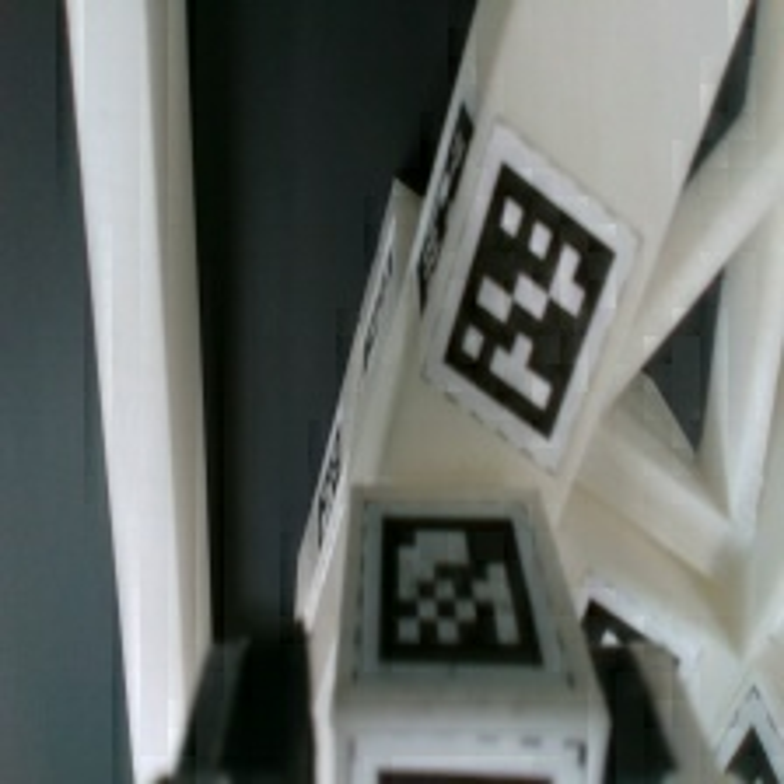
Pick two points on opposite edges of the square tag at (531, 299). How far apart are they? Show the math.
True span ≈ 2.5 cm
Edges: (451, 271), (606, 326)
Apparent span = sqrt((606 - 451)^2 + (326 - 271)^2) = 164 px
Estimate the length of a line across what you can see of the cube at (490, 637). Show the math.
True span ≈ 2.7 cm
Edges: (341, 637), (582, 637)
Apparent span = 582 - 341 = 241 px
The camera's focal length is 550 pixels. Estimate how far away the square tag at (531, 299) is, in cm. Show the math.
Distance = focal length * true span / apparent span = 550 * 2.5 / 164 = 8.4 cm
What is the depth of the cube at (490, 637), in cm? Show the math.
Distance = focal length * true span / apparent span = 550 * 2.7 / 241 = 6.2 cm
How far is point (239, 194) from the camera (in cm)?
18.3
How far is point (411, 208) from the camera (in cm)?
16.4
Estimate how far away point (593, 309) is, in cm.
8.4
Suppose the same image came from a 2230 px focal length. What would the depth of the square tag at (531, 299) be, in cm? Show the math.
Distance = focal length * true span / apparent span = 2230 * 2.5 / 164 = 34.0 cm
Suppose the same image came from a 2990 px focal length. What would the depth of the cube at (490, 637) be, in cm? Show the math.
Distance = focal length * true span / apparent span = 2990 * 2.7 / 241 = 33.5 cm
